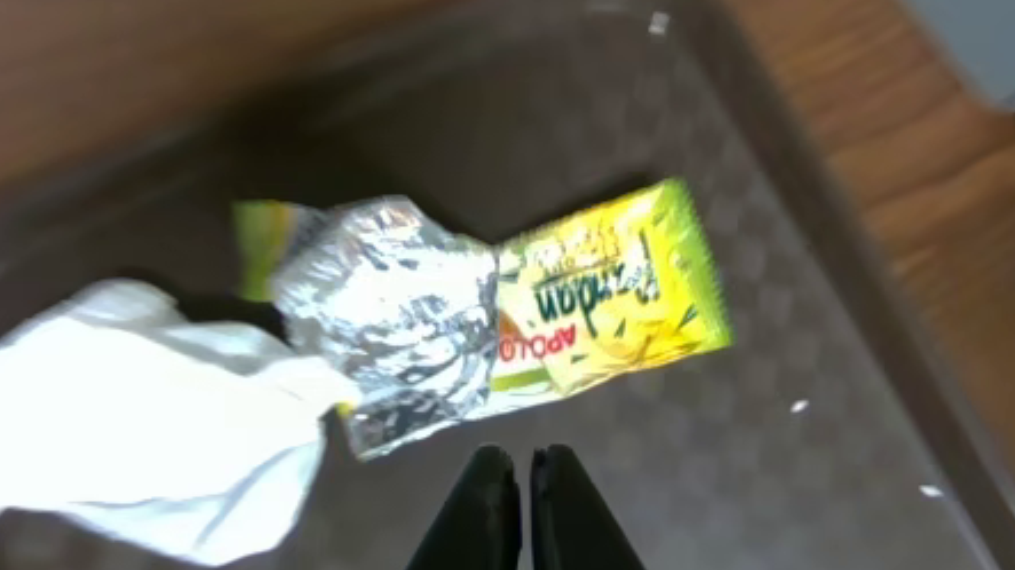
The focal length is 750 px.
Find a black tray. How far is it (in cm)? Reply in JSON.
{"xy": [571, 90], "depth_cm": 27.0}
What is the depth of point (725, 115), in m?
0.272
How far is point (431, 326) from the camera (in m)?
0.234
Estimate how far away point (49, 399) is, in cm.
21.4
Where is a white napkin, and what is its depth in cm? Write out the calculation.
Position in the image: (129, 420)
Opposite edges: (107, 533), (114, 282)
Size in pixels = sqrt((114 - 107)^2 + (533 - 282)^2) = 251 px
Actual size: about 7.3 cm
Depth = focal length * actual size / size in pixels = 750 * 7.3 / 251 = 21.8 cm
